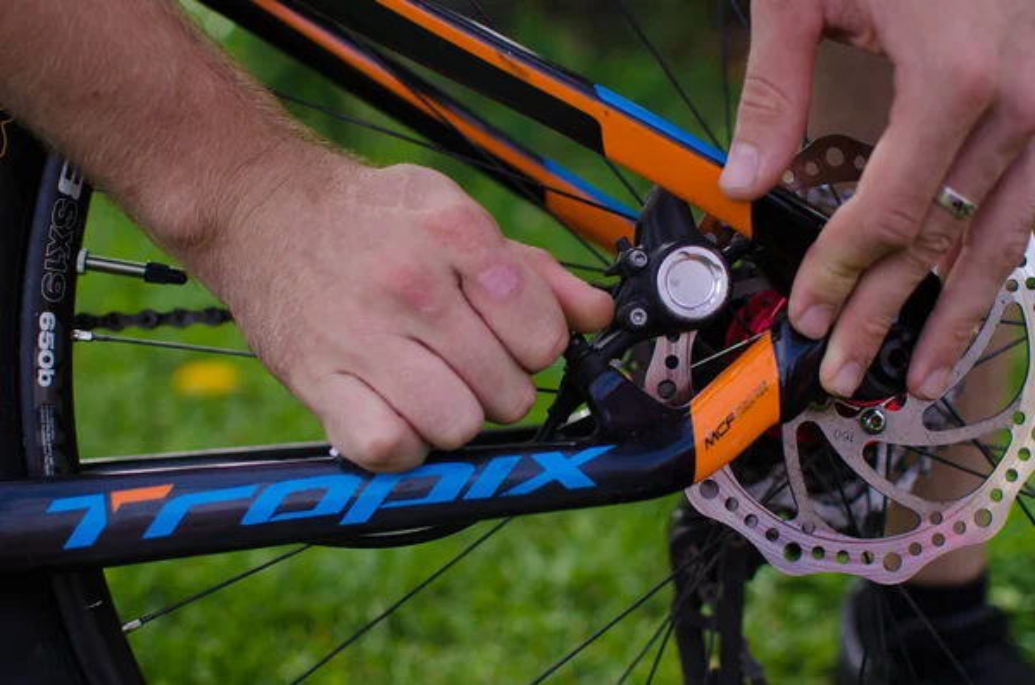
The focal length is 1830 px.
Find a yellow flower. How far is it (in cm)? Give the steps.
Position in the image: (207, 378)
Endpoints: (173, 380), (240, 377)
Span in pixels = √((240 − 173)² + (380 − 377)²) = 67 px
True span ≈ 3.5 cm
Distance from the camera = focal length × true span / span in pixels = 1830 × 3.5 / 67 = 95.6 cm
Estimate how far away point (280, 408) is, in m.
0.917
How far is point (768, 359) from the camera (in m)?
0.480
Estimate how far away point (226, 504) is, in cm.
46.5
